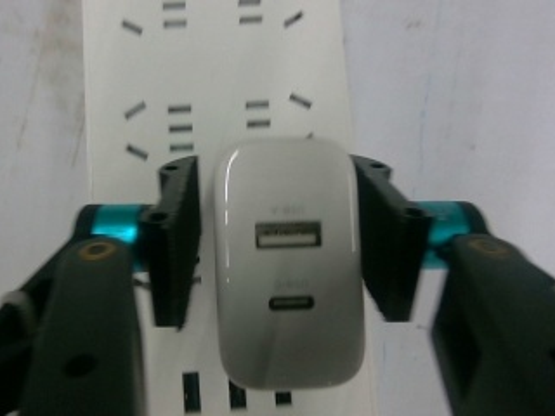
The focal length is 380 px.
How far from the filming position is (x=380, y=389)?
151 mm

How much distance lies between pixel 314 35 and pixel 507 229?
110mm

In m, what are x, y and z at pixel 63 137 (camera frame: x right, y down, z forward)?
(-0.085, -0.028, 0.142)

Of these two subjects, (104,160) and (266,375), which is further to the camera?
(104,160)

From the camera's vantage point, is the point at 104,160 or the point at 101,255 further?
the point at 104,160

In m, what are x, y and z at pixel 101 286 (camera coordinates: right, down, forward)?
(-0.030, 0.013, 0.061)

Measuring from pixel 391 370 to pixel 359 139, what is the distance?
9.2 centimetres

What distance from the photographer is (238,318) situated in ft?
0.28

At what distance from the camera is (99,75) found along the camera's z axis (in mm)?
117

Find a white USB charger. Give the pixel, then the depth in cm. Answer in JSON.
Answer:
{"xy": [288, 260], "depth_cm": 8.8}

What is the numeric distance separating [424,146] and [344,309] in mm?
98

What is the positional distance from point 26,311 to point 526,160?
0.601 feet

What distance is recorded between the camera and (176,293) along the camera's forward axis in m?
0.08

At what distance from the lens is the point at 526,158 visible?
0.544 ft

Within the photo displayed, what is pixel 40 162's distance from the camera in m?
0.14

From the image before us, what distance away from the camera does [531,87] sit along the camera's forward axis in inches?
6.64

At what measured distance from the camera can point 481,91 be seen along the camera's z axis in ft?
0.54

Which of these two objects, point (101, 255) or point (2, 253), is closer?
point (101, 255)
